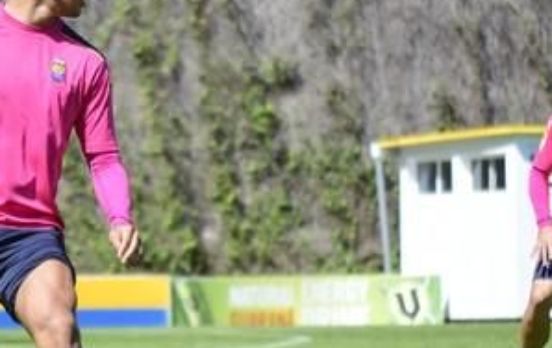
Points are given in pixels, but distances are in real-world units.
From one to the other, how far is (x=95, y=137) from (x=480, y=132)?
30.7 m

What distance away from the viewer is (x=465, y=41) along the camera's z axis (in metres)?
50.2

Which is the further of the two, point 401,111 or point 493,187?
point 401,111

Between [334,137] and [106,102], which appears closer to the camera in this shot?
[106,102]

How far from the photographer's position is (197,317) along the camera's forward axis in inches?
1491

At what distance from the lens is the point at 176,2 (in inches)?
1947

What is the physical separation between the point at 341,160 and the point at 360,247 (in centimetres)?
171

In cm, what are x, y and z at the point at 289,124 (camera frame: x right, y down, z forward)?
(27, -95, 4928)

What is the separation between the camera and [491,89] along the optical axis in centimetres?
5010

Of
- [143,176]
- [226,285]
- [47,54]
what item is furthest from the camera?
[143,176]

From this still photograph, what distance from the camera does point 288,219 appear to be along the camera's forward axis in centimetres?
4886

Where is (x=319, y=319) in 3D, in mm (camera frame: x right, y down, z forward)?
(650, 2172, 38056)

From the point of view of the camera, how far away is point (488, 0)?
50.5 m

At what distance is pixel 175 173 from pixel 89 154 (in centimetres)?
3923

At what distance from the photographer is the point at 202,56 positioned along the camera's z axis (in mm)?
49240

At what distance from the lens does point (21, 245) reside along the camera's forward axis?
30.1 feet

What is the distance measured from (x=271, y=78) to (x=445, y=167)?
762 centimetres

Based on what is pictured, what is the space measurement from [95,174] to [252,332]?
23886 mm

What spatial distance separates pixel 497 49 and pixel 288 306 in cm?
1367

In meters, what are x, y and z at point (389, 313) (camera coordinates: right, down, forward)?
(1.70, 2.09, 38.14)

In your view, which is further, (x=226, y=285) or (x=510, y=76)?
(x=510, y=76)

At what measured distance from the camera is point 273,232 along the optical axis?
48.8 meters

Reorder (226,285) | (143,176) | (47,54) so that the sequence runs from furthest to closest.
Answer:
(143,176) → (226,285) → (47,54)
